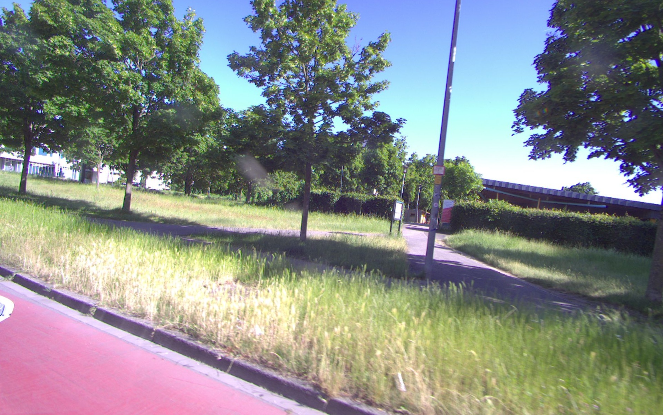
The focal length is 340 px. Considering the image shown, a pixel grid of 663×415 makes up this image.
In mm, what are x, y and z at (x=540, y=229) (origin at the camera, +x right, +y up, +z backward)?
(12795, -740, -21034)

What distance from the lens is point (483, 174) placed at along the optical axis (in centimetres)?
2521

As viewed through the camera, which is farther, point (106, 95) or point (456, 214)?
point (456, 214)

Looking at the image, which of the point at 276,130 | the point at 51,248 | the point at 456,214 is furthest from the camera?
the point at 456,214

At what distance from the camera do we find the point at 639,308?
7.09 meters

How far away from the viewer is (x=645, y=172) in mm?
7620

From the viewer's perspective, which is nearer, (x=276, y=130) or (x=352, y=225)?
(x=276, y=130)

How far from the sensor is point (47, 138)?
1781 centimetres

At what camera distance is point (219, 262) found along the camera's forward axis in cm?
636

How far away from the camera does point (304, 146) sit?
830 cm

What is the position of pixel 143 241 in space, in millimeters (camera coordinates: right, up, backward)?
(-4032, -495, -7249)

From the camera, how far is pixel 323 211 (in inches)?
1062

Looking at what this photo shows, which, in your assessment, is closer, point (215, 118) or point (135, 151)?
point (215, 118)

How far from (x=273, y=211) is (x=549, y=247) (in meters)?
19.5

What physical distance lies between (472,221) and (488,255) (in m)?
10.3

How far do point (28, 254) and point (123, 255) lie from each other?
1498 mm

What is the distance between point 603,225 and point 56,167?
305 feet

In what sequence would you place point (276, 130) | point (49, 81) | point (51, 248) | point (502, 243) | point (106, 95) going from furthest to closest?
point (502, 243), point (106, 95), point (49, 81), point (276, 130), point (51, 248)

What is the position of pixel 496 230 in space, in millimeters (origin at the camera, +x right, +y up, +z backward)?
(10636, -842, -22171)

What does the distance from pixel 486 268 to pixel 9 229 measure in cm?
1213

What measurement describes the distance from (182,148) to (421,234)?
14.2 meters

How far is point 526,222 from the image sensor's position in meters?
21.4

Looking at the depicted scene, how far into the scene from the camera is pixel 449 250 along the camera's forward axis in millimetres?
14708
